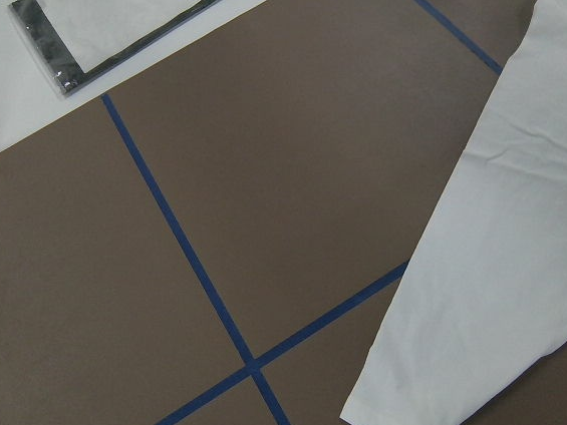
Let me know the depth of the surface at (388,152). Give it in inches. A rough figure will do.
20 inches

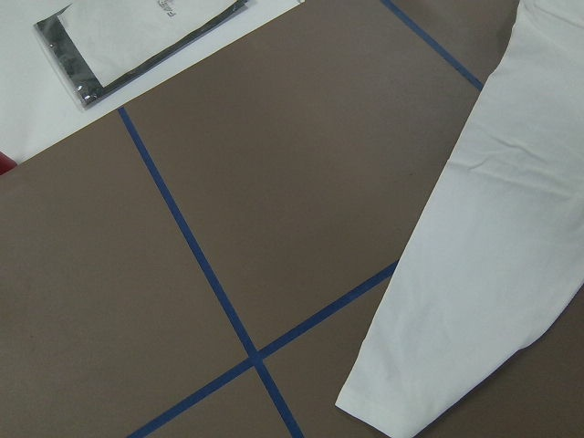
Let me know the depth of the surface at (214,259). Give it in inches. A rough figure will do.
19 inches

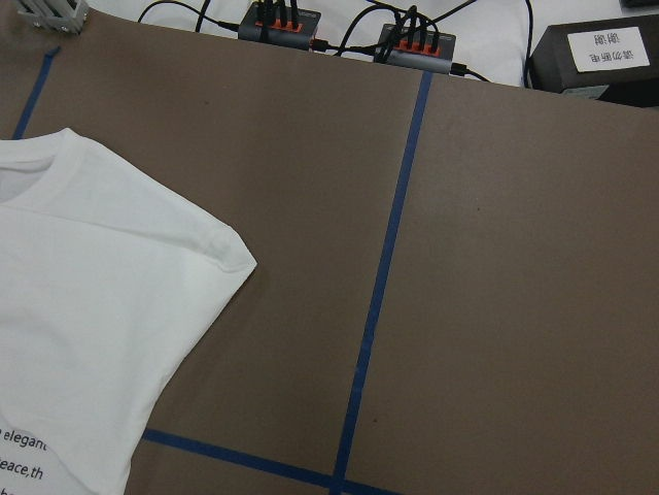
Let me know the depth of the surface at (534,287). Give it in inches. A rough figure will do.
17 inches

